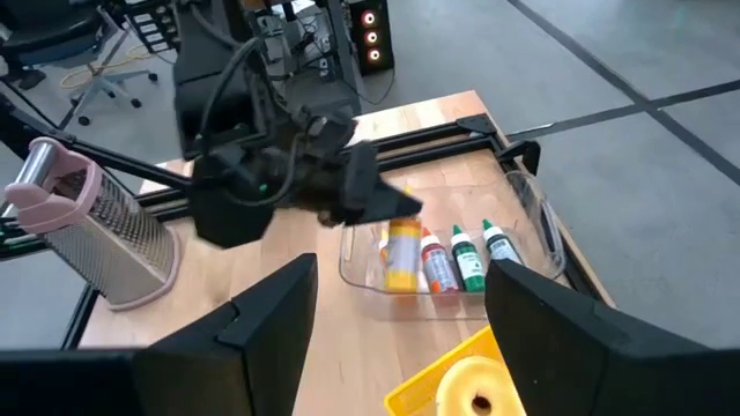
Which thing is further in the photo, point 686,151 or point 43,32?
point 43,32

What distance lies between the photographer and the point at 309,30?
2.61 m

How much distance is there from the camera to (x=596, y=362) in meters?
0.06

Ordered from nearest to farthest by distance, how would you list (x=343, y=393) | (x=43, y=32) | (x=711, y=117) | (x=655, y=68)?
(x=343, y=393), (x=711, y=117), (x=655, y=68), (x=43, y=32)

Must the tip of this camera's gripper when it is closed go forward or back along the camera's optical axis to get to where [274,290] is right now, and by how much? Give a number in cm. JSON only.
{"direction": "back", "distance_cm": 3.0}

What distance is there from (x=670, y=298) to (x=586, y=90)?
1290mm

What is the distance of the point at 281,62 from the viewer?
8.441 feet

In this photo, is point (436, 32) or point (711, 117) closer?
point (711, 117)

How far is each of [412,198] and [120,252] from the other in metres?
0.43

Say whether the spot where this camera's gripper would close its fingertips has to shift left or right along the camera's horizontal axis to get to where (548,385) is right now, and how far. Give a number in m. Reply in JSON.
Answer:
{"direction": "right", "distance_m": 0.025}

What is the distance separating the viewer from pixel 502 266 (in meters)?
0.09

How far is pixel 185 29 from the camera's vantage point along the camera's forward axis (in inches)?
12.78

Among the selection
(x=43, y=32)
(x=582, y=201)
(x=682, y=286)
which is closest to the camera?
(x=682, y=286)

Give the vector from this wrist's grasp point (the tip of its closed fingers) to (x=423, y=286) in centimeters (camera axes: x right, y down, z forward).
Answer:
(6.4, 9.0, 39.6)

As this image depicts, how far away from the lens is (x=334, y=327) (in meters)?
0.51

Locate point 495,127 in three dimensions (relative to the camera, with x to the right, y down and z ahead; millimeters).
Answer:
(235, -143, 693)

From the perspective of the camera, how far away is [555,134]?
75.49 inches

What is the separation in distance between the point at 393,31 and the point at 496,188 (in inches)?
108.18

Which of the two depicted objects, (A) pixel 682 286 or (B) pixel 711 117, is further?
(B) pixel 711 117

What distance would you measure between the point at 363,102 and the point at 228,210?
2.22m

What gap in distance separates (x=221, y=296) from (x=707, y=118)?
7.584 ft

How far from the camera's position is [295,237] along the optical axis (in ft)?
2.06

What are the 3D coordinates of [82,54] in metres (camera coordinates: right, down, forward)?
(-2.022, -1.065, 2.639)

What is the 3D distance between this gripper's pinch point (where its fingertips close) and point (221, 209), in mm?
218

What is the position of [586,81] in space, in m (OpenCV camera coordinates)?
(1.270, -0.719, 2.166)

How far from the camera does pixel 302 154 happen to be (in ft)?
1.11

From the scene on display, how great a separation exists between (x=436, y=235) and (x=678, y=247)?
1343 mm
